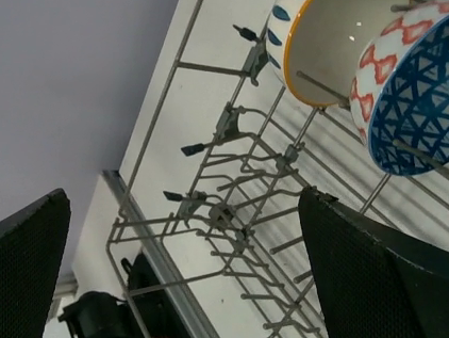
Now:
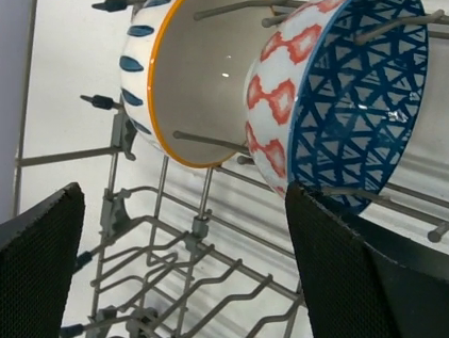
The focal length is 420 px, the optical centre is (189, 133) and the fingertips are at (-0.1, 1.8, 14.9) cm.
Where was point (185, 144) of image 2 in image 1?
[303, 83]
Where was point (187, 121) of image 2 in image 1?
[311, 65]
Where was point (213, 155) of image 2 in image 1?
[321, 97]
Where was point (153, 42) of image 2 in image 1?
[303, 2]
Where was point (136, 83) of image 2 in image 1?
[281, 29]
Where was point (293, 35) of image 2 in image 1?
[411, 23]
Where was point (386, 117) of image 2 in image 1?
out of view
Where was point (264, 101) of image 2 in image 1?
[372, 65]
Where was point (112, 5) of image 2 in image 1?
out of view
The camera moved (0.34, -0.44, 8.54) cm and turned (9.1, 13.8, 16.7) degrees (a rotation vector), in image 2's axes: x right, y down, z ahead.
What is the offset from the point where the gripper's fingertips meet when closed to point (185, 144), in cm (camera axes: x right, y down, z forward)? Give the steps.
Same point in image 1: (303, 83)
Lens distortion: small
Corrected for the turn = (303, 83) rotated by (-9.1, -13.8, -16.7) degrees = (191, 135)
Disparity in y = 135 - 144 = -9 px, too small to triangulate
Estimated depth ≈ 23.7 cm
Right of the camera = (x - centre x) · depth / focal length = (185 - 189) · 23.7 / 420 = -0.2 cm
Down from the camera = (y - centre y) · depth / focal length = (144 - 133) · 23.7 / 420 = 0.6 cm
Offset = (right, down, depth) - fingertips = (-0.2, 0.6, 23.7) - (-0.1, 1.8, 14.9) = (-0.1, -1.2, 8.8) cm
Is that point where the fingertips would close? no
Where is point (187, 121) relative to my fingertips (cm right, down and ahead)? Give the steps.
Same point in image 1: (311, 65)
Lens distortion: small
Corrected for the turn = (311, 65) rotated by (-9.1, -13.8, -16.7) degrees = (193, 117)
Disparity in x = 193 - 187 = 6 px, too small to triangulate
Estimated depth ≈ 23.7 cm
Right of the camera = (x - centre x) · depth / focal length = (187 - 189) · 23.7 / 420 = -0.1 cm
Down from the camera = (y - centre y) · depth / focal length = (121 - 133) · 23.7 / 420 = -0.7 cm
Offset = (right, down, depth) - fingertips = (-0.1, -0.7, 23.7) - (-0.1, 1.8, 14.9) = (0.0, -2.5, 8.8) cm
Is that point where the fingertips would close? no
